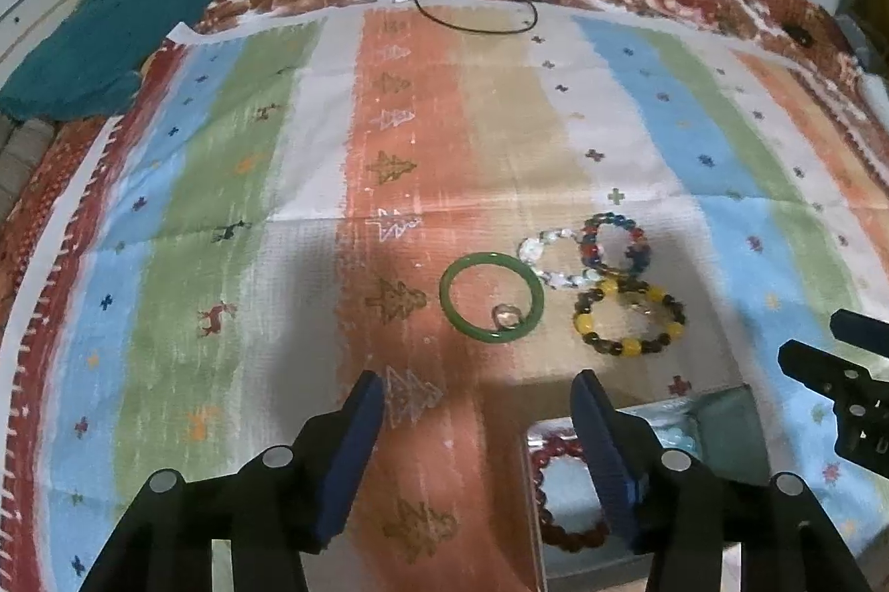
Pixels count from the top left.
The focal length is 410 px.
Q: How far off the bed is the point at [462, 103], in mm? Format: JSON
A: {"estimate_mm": 0}
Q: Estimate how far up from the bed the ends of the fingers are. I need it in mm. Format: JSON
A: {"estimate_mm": 122}
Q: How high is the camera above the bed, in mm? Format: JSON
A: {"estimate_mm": 252}
